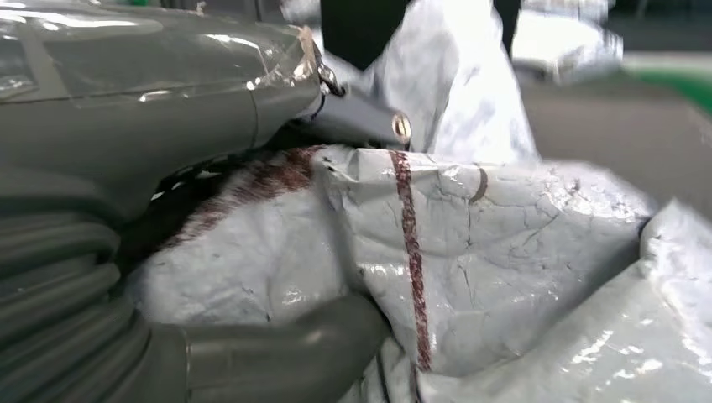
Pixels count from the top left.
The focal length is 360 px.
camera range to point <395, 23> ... 27.6 cm
